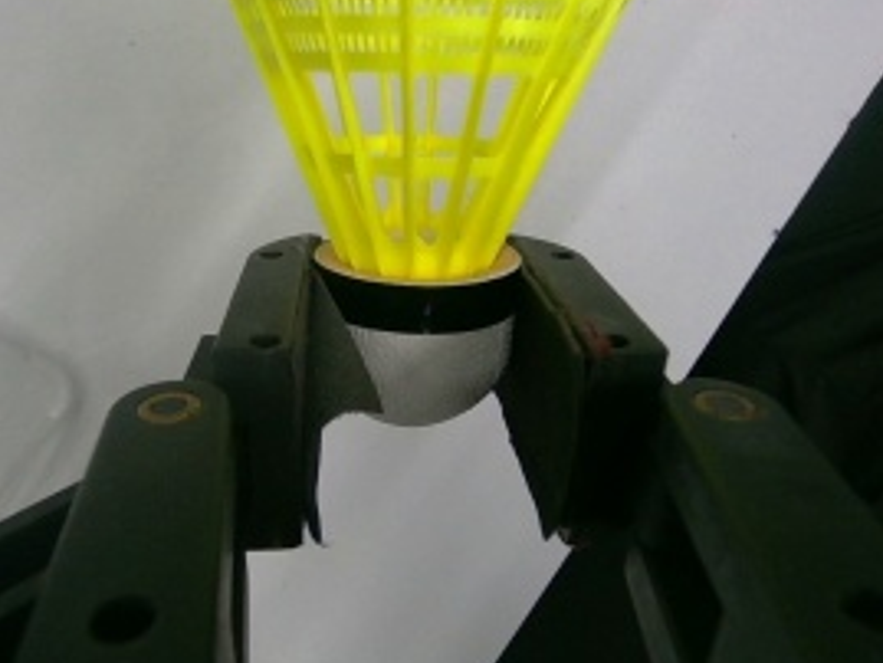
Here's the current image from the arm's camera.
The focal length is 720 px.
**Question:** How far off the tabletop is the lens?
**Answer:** The camera is at 0.175 m.

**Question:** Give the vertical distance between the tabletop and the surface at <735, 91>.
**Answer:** It's 0.000 m up.

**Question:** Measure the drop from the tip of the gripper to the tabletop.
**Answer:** I'd estimate 0.072 m.

